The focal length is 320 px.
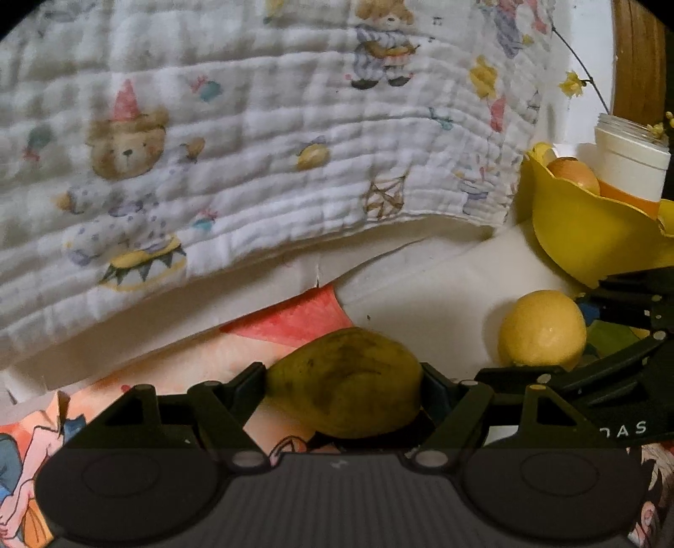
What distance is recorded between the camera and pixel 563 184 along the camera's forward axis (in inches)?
7.45

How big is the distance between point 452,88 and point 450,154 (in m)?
0.041

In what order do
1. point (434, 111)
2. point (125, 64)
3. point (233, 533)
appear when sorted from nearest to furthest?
point (233, 533)
point (125, 64)
point (434, 111)

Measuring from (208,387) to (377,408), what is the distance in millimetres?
65

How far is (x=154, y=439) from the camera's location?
0.197 ft

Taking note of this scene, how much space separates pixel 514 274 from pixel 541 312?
113 mm

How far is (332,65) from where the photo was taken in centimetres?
11.0

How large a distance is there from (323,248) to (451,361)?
0.341 feet

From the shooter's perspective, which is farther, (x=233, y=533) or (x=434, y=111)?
(x=434, y=111)

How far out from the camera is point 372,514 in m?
0.041

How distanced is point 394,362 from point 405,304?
104 mm

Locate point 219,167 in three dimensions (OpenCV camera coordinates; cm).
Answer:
(-4.7, -4.9, 10.9)

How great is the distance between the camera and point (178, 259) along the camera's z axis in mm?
110

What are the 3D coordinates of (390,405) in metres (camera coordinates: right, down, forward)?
(0.020, 0.046, 0.119)

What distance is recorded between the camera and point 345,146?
0.135m

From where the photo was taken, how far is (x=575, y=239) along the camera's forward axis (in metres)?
0.208

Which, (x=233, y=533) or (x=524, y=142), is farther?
(x=524, y=142)

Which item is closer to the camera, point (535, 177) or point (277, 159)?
point (277, 159)

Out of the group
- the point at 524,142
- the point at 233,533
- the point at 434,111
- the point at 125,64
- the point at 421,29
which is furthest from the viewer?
the point at 524,142

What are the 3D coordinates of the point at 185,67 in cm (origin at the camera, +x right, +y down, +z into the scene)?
(-5.5, -8.0, 7.9)

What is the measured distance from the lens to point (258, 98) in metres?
0.102

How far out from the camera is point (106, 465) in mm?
45

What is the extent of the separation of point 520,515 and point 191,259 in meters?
0.129
